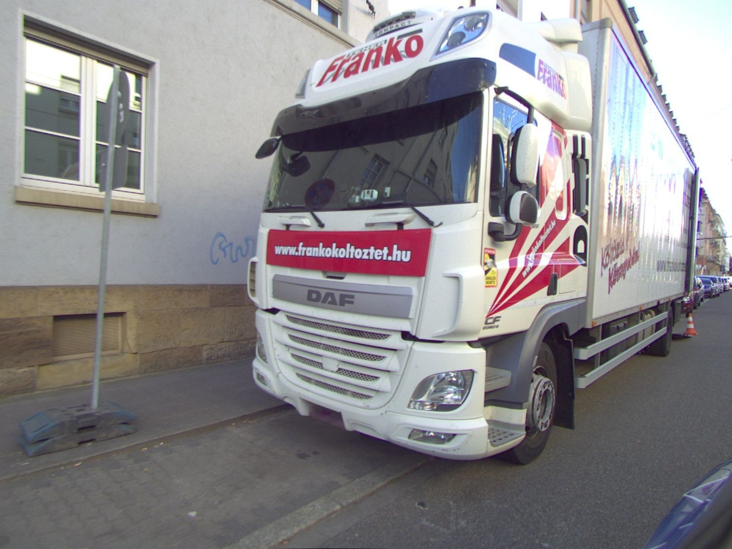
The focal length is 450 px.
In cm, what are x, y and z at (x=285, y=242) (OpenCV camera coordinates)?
(-70, -26, 391)

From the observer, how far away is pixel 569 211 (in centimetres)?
428

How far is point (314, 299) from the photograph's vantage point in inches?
144

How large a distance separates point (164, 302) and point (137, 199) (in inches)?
52.3

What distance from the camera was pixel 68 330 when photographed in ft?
16.3

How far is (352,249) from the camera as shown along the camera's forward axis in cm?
340

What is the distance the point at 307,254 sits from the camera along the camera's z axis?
3.73 metres

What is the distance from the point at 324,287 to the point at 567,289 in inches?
79.9

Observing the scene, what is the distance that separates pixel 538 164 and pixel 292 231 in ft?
6.43

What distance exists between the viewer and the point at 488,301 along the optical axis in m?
2.95

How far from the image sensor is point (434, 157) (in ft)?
10.3

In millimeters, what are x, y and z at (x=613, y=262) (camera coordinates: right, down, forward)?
(2637, -124, 5075)

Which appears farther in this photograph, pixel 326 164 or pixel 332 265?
pixel 326 164

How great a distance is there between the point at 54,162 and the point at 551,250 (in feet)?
17.2

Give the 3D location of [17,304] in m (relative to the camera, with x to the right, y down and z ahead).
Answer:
(-3.62, 0.30, 4.47)

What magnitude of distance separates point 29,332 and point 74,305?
500 millimetres

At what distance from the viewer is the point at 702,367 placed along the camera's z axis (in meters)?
8.03

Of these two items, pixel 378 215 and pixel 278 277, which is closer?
pixel 378 215

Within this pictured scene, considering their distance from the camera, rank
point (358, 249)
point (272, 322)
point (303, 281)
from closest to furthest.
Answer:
1. point (358, 249)
2. point (303, 281)
3. point (272, 322)

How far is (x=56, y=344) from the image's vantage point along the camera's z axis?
16.1 ft

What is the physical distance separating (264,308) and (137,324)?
2.35 meters

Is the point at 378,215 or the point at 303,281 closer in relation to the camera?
the point at 378,215

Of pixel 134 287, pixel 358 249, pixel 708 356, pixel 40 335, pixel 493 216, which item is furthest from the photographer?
pixel 708 356
